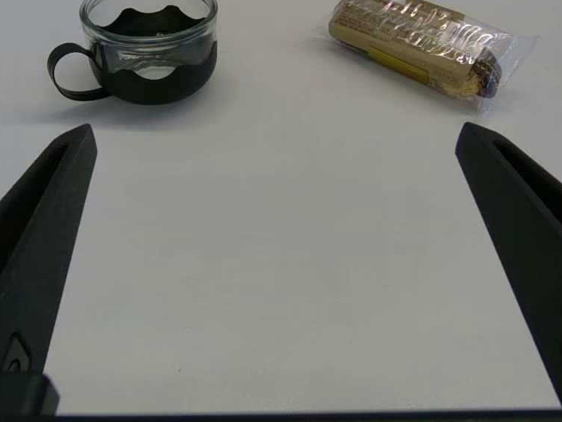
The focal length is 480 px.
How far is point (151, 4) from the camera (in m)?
0.302
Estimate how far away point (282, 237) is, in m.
0.219
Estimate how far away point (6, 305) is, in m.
0.073
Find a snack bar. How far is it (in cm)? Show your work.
Pixel: (421, 39)
Endpoints: (414, 80), (440, 6)
Size in the image = sqrt((440 - 414)^2 + (80 - 6)^2) = 78 px
Real size: about 4.9 cm
Depth = focal length * real size / size in the image = 480 * 4.9 / 78 = 30.2 cm
